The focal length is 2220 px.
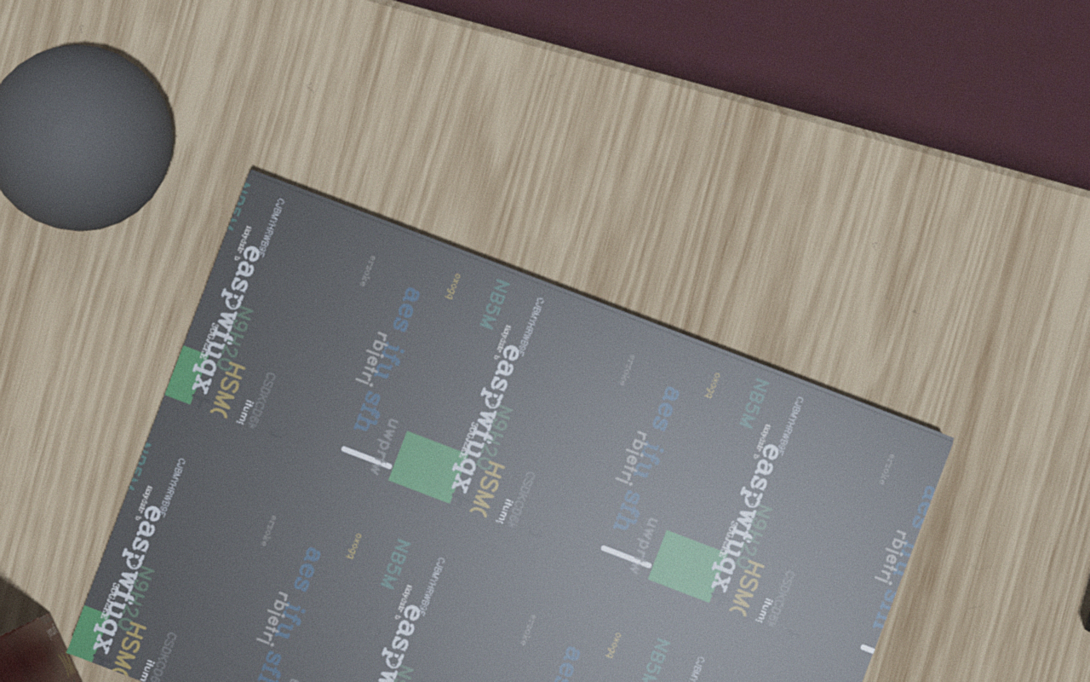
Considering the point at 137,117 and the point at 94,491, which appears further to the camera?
the point at 94,491

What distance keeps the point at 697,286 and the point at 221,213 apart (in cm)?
11.6

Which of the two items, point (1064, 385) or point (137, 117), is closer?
point (137, 117)

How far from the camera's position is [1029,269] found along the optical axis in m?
0.53

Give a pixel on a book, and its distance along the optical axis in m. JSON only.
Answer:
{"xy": [487, 483], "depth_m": 0.516}

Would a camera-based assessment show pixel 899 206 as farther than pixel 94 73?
Yes

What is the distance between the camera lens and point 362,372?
1.694 feet

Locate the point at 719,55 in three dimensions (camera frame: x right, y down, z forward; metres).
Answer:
(0.114, -0.186, 1.448)

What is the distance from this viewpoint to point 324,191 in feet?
1.75

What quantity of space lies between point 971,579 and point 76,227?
22.7cm

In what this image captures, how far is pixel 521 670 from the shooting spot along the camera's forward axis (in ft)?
1.69

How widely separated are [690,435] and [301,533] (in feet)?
0.31

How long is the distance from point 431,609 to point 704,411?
79 mm

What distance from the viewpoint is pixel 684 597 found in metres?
0.52

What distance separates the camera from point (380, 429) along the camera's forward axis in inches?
20.33

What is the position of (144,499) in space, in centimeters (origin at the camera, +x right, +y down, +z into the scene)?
(-9.3, 3.7, 51.6)

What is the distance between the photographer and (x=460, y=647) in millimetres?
516

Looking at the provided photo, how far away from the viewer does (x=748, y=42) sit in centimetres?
144.8
